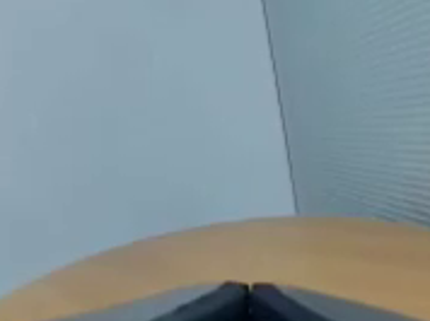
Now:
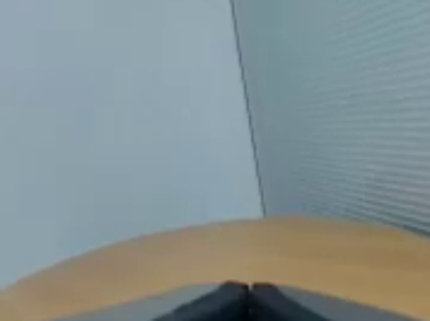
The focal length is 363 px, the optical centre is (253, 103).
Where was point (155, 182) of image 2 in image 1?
[189, 180]
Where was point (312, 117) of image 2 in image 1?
[344, 114]
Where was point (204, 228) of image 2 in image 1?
[233, 225]
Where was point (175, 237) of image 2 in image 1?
[204, 235]
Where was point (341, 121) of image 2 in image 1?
[373, 119]
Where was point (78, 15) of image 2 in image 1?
[112, 17]
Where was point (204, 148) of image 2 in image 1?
[237, 147]
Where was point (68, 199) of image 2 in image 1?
[103, 196]
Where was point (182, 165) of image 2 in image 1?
[215, 163]
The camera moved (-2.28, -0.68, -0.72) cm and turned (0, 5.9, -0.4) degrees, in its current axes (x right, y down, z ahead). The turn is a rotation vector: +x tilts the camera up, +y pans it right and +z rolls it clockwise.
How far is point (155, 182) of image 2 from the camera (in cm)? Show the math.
In image 1: (189, 180)
Lens distortion: small
Without the rotation = (189, 180) rotated by (0, -5.9, 0.4) degrees = (149, 181)
Parallax in x = 149 - 155 = -6 px, too small to triangulate
Estimated depth ≈ 159.8 cm
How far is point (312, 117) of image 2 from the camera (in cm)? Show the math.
In image 1: (344, 114)
Lens distortion: small
Without the rotation = (344, 114) rotated by (0, -5.9, 0.4) degrees = (305, 114)
Parallax in x = 305 - 312 = -7 px, too small to triangulate
Estimated depth ≈ 117.5 cm
